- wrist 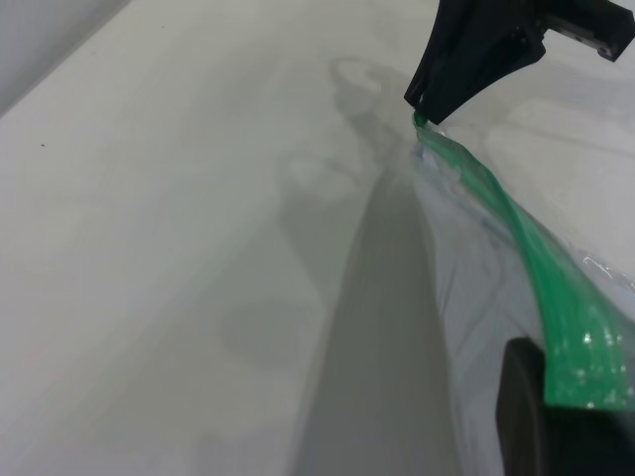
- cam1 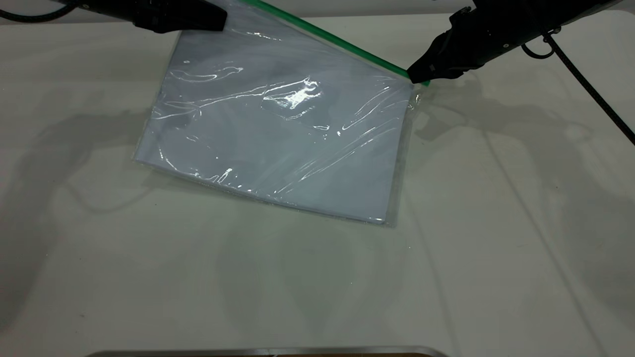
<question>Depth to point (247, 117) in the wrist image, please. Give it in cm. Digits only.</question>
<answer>45.2</answer>
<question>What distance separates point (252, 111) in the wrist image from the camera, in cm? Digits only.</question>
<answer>45.5</answer>
